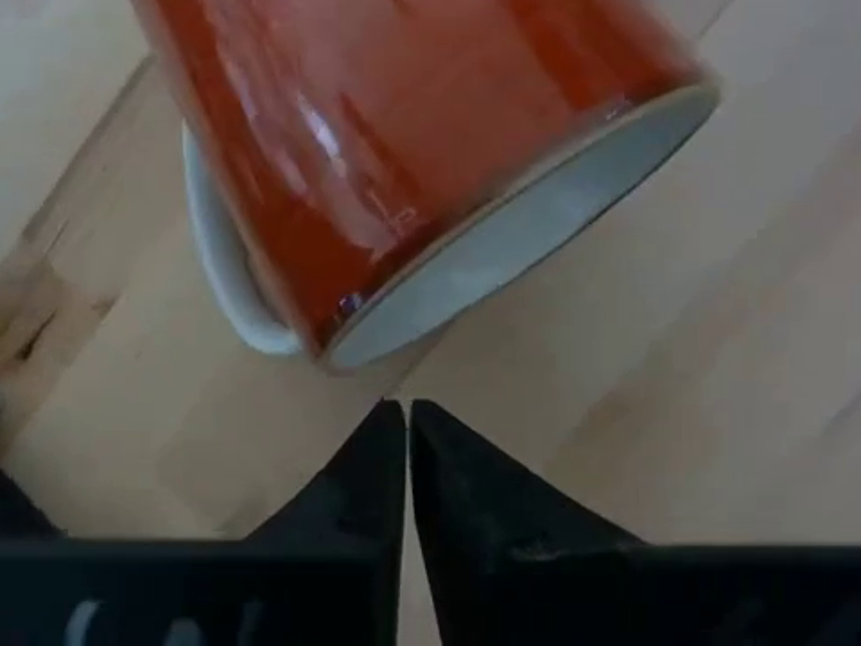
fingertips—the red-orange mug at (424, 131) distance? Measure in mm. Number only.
57
